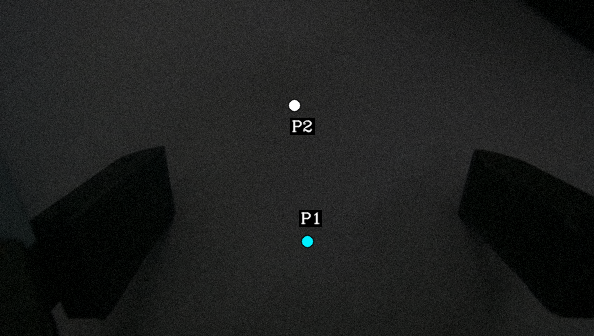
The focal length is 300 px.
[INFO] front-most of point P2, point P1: point P1
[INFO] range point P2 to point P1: 2.0 inches
